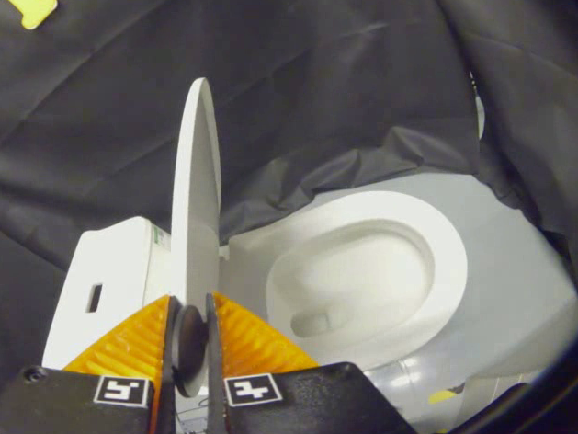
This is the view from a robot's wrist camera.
[request] What is the distance between the camera and the surface at (347,366)?
[reply] Estimated at 8.5 cm.
[request] Distance of the white toilet bowl at (365,284) from the lens? (Use "None" if it's out of view.)
[reply] Looks like 65.2 cm.
[request] I need the actual distance from the booth cloth at (313,54) to the surface at (176,30), not the on-screen one. (Use "None" if it's out of view.)
[reply] About 45.3 cm, straight-line.
